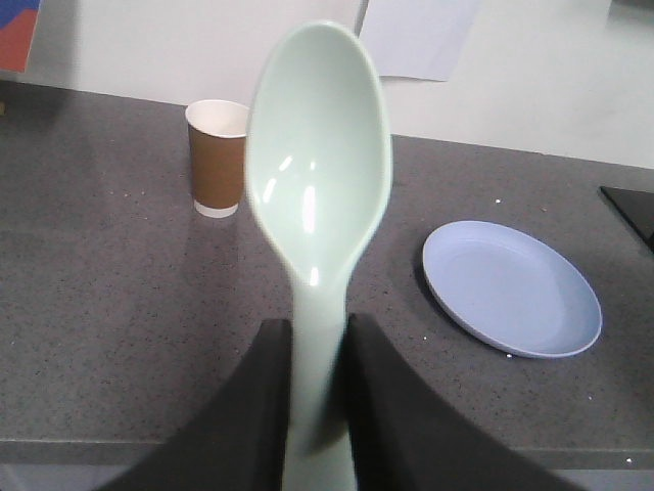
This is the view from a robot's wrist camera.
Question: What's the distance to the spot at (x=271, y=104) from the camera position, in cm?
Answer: Along the camera's viewing axis, the spot at (x=271, y=104) is 13.6 centimetres out.

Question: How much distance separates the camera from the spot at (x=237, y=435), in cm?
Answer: The estimated depth of the spot at (x=237, y=435) from the camera is 7.2 centimetres.

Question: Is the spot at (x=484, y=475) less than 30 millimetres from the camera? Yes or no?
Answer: No.

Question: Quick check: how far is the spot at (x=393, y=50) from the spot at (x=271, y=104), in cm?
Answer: The vector from the spot at (x=393, y=50) to the spot at (x=271, y=104) has a length of 73.3 centimetres.

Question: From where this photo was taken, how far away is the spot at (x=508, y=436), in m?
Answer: The spot at (x=508, y=436) appears at a camera distance of 0.496 metres.

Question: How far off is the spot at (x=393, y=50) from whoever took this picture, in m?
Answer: Looking through the camera, the spot at (x=393, y=50) is about 0.813 metres away.

